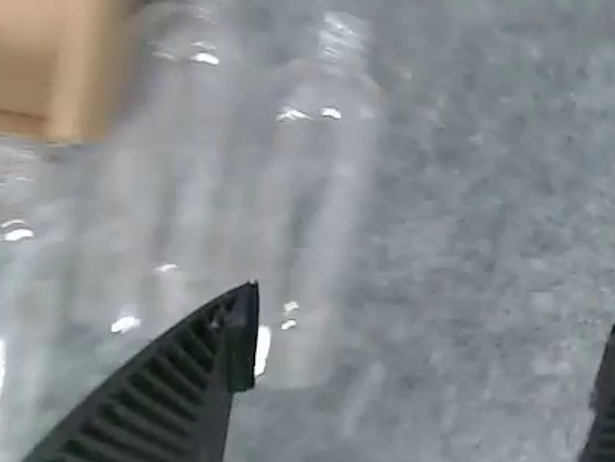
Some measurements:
Question: Can you tell how far the spot at (297, 456) is from the camera?
Answer: 260 millimetres

Question: between the spot at (102, 118) and the spot at (528, 427) which is further from camera
Answer: the spot at (528, 427)

Question: Give me the range from the camera to the spot at (145, 281).
Answer: 244 millimetres

Question: How far off is the spot at (230, 107) from the spot at (297, 456)?
Answer: 135 millimetres

Question: How far into the scene is the spot at (301, 118), counting from the camera?
Answer: 237 millimetres

Question: how far apart the spot at (102, 118) and the spot at (301, 118)
Answer: 68 millimetres

Question: Depth reading at the spot at (39, 294)?
Answer: 243 millimetres

